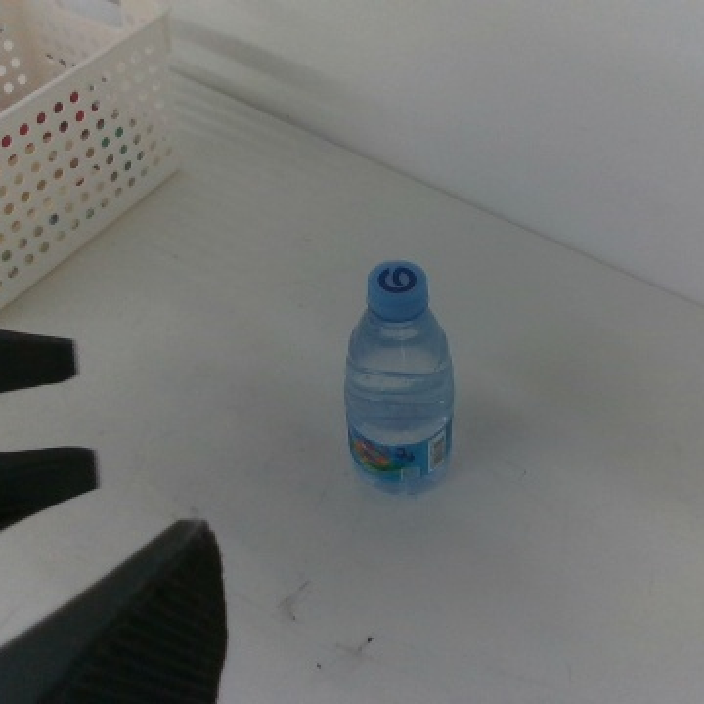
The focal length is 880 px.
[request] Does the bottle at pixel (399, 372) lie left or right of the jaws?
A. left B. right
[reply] A
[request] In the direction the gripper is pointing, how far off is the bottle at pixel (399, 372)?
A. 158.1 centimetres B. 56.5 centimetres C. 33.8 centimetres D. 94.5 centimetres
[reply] C
